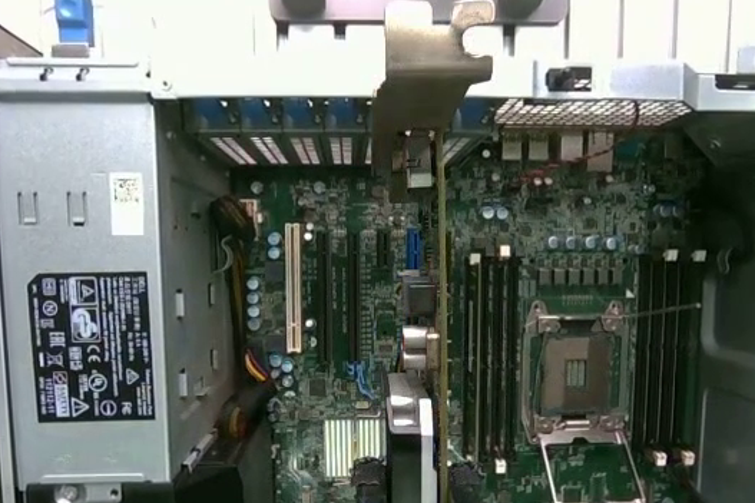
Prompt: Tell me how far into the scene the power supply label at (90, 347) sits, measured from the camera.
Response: about 0.239 m

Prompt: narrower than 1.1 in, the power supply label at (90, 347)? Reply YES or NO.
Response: NO

